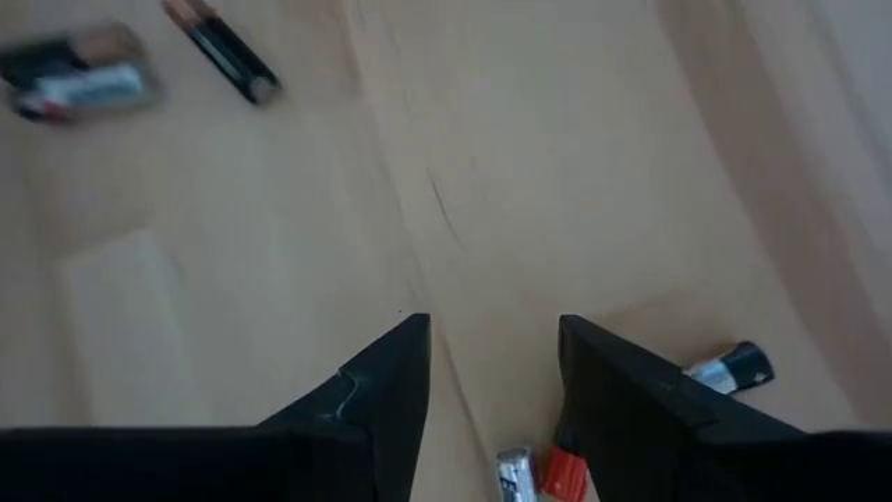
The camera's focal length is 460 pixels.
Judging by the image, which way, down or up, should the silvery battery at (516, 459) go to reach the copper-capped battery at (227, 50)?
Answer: Up.
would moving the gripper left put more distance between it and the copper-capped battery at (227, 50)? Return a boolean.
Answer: False
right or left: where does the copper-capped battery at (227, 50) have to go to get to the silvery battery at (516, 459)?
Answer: Right.
